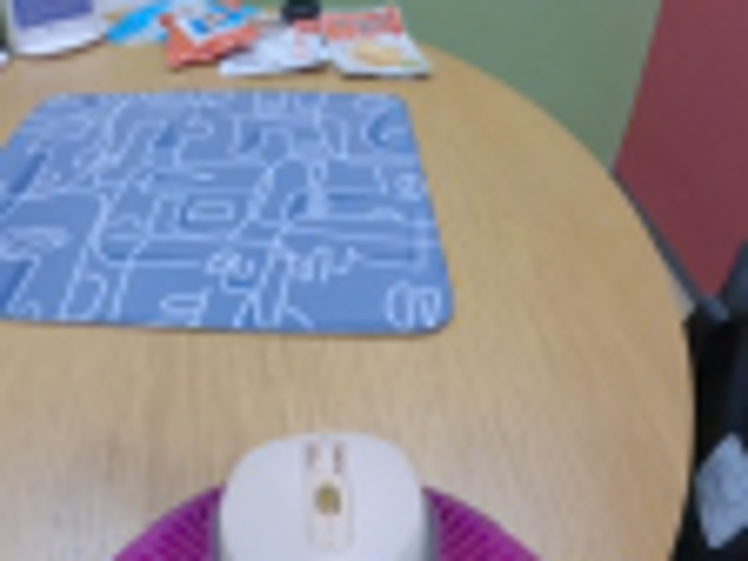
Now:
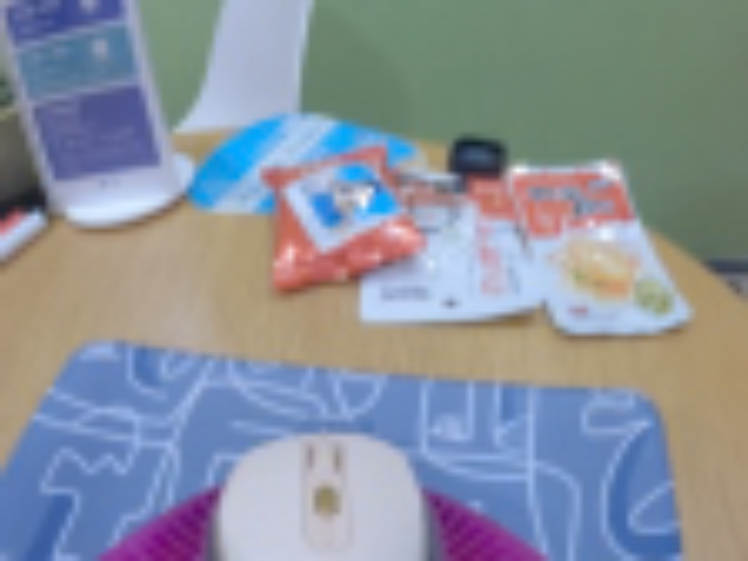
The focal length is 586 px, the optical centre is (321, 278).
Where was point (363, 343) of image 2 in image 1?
[222, 84]
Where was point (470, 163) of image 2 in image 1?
[295, 13]
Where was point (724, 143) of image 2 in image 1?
[556, 59]
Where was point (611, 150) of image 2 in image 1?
hidden
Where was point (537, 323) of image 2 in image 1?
[330, 74]
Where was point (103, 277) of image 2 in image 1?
[54, 77]
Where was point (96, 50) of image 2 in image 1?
out of view
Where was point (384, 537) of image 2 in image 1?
moved
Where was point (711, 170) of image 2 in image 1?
[545, 83]
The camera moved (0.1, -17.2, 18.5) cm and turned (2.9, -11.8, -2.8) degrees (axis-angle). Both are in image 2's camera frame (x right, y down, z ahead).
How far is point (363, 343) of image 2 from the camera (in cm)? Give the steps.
Same point in image 1: (222, 84)
Lens distortion: too large to triangulate
Estimated depth ≈ 29.3 cm
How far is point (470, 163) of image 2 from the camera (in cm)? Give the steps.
Same point in image 1: (295, 13)
Lens distortion: too large to triangulate
Estimated depth ≈ 39.3 cm
